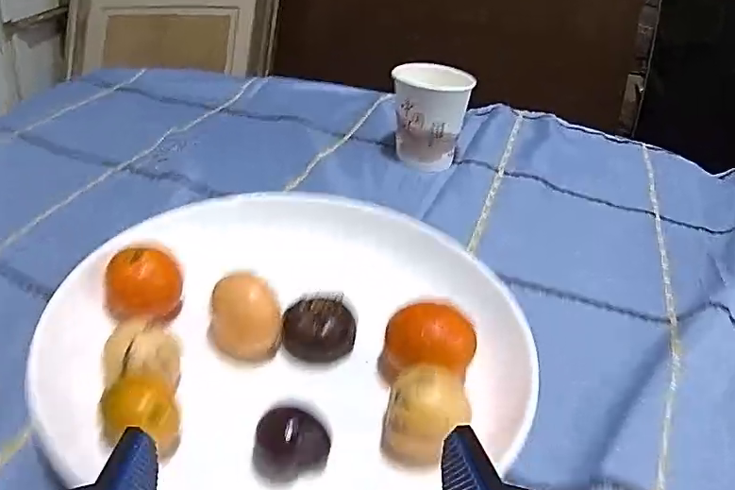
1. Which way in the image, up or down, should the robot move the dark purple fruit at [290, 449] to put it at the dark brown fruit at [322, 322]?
Up
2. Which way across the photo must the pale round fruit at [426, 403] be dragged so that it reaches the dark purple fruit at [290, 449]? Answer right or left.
Left
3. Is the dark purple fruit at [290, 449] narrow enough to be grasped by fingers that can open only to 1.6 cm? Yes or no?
No
